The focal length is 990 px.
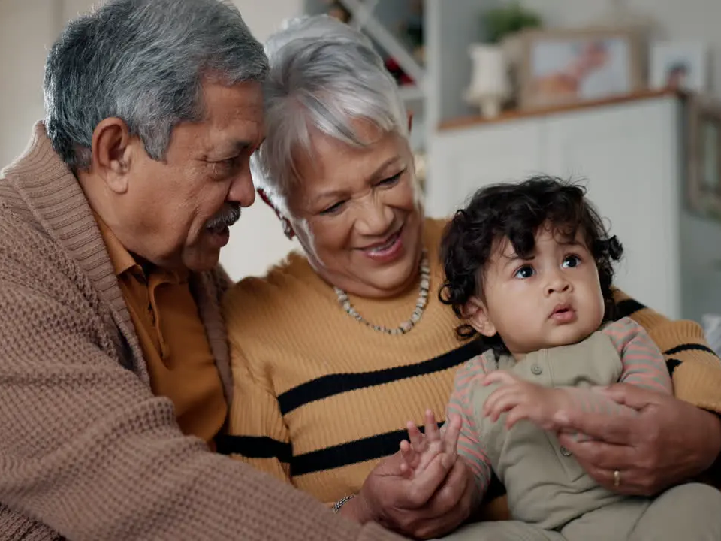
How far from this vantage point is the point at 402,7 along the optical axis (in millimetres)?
4677

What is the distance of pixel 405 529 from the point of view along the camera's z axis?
1356 mm

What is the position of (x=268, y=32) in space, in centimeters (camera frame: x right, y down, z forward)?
(-39, -101, 420)

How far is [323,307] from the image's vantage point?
180 cm

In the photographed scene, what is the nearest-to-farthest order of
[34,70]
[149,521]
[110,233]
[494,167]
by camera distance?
[149,521], [110,233], [494,167], [34,70]

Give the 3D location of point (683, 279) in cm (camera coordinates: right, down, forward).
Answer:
(123, 4, 376)

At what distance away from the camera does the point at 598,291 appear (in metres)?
1.44

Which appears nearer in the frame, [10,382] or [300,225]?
[10,382]

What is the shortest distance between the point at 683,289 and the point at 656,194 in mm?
374

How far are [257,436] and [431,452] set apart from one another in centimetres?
45

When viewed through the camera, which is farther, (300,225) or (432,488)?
(300,225)

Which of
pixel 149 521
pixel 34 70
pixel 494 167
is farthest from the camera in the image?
pixel 34 70

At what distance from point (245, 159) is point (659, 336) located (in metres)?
0.72

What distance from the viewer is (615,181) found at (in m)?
3.86

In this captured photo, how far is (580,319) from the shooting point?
56.0 inches

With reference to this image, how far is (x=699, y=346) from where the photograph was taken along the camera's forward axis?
5.06ft

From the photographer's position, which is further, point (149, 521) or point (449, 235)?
point (449, 235)

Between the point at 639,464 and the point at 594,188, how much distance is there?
275 cm

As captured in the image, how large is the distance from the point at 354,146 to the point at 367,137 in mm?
27

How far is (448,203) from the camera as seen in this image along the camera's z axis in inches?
167

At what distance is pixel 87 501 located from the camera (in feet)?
3.69

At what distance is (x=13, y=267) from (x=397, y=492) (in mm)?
578

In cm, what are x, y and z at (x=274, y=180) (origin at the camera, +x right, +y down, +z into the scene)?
(-16, -16, 179)
